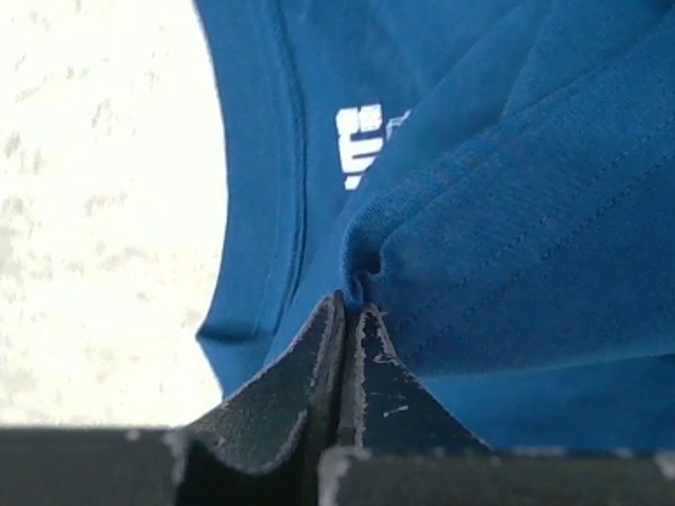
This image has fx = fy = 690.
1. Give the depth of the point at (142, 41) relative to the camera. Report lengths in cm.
The point at (142, 41) lies at roughly 20.0 centimeters from the camera.
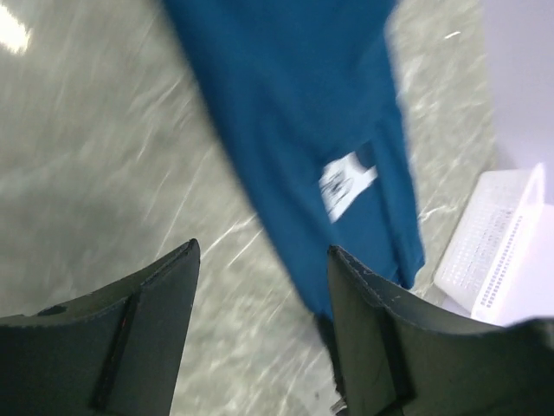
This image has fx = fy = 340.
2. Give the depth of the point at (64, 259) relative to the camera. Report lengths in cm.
The point at (64, 259) lies at roughly 21.4 centimeters from the camera.
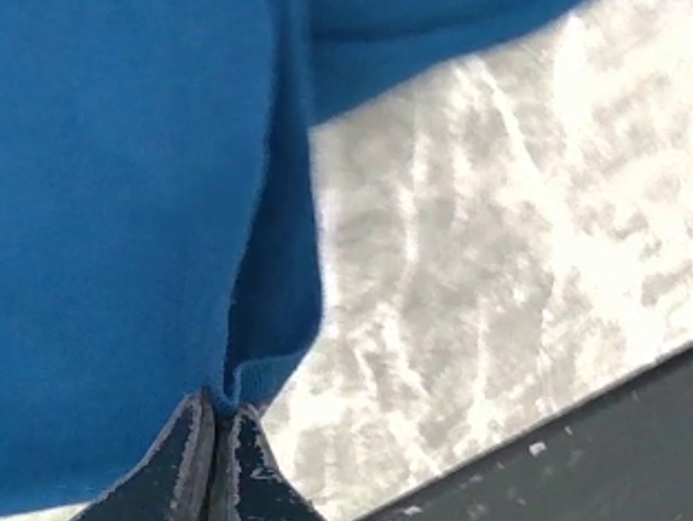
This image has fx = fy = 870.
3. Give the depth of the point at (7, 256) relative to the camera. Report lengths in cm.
The point at (7, 256) lies at roughly 24.6 centimeters from the camera.
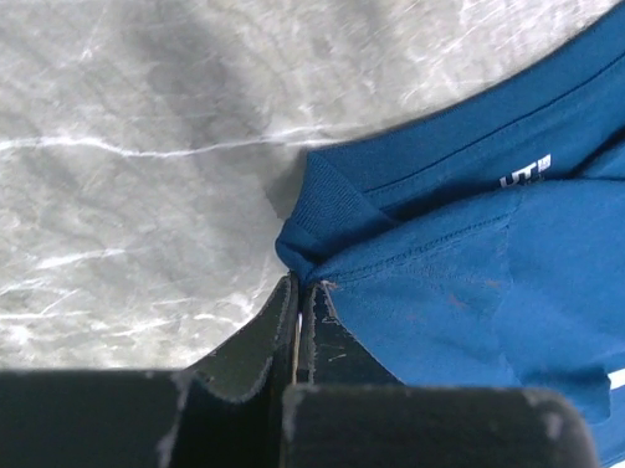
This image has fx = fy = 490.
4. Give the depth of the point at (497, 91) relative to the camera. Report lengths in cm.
The point at (497, 91) lies at roughly 16.1 centimeters from the camera.
